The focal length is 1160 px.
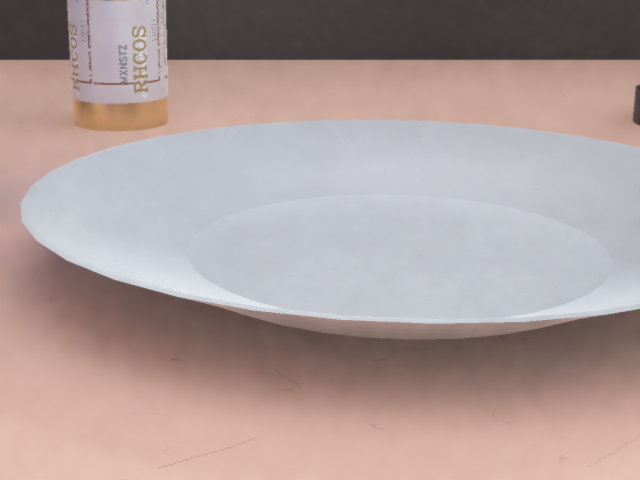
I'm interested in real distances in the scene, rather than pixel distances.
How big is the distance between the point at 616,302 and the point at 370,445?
10.7 cm

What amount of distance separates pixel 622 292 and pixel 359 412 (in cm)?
11.0

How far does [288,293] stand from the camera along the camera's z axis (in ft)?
1.195

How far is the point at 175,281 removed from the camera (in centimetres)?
35.9

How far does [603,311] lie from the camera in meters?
0.292

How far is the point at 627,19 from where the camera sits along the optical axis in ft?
2.933

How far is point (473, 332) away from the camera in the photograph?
32.3 centimetres

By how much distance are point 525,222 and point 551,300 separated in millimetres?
88

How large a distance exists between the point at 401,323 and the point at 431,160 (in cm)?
22.5

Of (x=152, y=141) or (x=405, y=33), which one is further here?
(x=405, y=33)

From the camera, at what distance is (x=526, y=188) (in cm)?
47.6

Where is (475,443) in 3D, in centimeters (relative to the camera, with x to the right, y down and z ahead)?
(3.7, 4.8, 27.6)

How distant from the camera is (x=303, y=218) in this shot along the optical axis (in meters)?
0.446

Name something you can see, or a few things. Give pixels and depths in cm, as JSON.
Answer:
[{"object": "plate", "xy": [360, 224], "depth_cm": 43.9}]

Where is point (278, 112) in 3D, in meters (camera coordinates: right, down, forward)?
(-0.024, -0.074, 0.676)

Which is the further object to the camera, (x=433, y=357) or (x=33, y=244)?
(x=33, y=244)

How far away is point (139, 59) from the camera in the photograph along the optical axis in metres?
0.612

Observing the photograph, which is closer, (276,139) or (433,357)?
(433,357)
